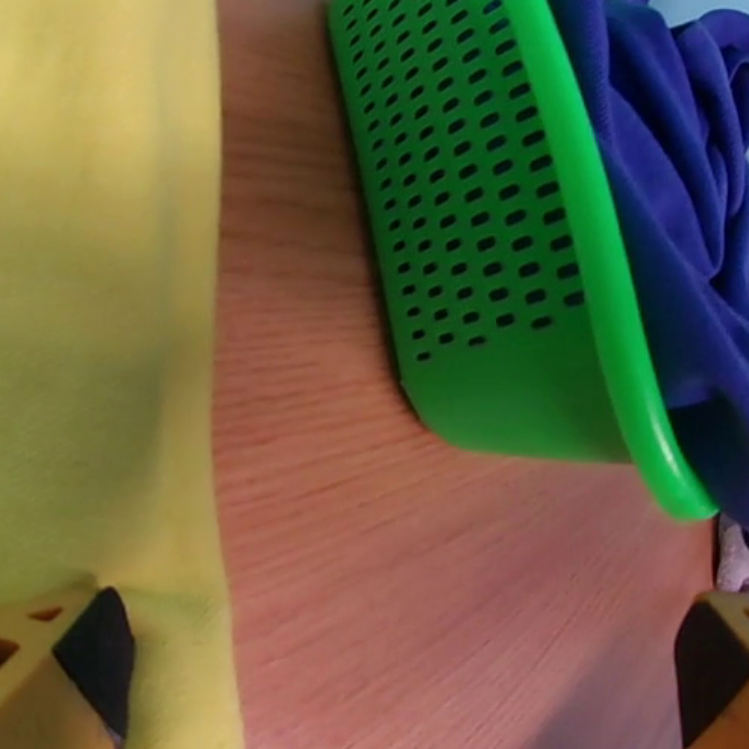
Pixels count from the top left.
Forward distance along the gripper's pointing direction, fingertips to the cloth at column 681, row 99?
6in

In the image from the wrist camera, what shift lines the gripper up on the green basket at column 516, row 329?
1in right and 0in up

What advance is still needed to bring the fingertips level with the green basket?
4in

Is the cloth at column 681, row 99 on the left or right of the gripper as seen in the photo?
right

